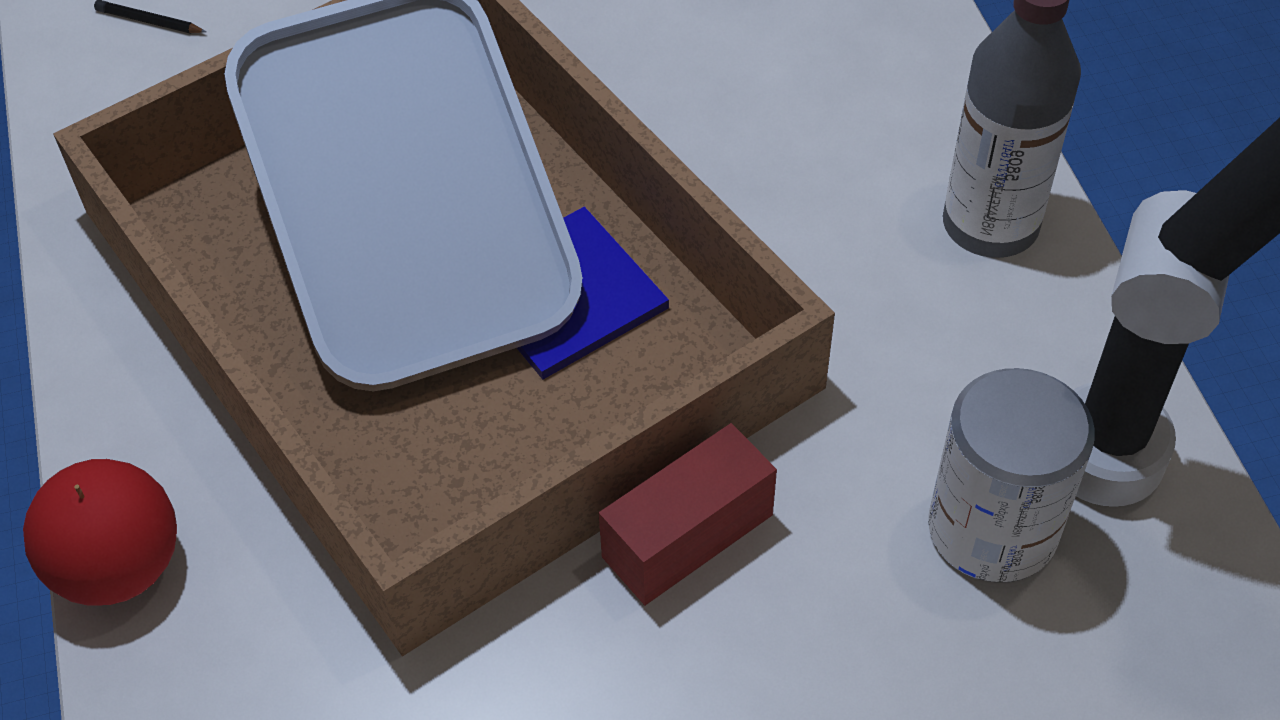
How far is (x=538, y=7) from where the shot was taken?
4.082ft

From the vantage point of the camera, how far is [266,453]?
99.1cm

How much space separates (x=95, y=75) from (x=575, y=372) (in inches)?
17.02

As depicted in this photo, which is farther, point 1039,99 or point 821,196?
point 821,196

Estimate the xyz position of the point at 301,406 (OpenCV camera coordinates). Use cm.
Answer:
(-20.4, 2.8, 103.9)

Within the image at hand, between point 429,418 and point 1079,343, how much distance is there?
40.0cm

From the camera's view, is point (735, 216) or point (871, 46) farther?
point (871, 46)

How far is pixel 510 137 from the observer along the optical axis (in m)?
1.081

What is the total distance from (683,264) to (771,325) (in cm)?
9.2

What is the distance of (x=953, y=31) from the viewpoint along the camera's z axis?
4.010 feet

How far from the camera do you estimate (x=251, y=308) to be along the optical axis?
1.083 metres

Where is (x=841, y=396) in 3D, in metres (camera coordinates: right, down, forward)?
(0.122, 0.022, 1.040)

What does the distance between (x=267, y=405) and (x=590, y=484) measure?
0.604ft

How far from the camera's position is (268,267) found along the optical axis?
3.618ft

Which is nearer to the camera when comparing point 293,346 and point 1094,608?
point 1094,608

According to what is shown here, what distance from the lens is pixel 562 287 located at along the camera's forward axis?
1061 mm

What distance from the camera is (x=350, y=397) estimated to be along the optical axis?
3.419 feet
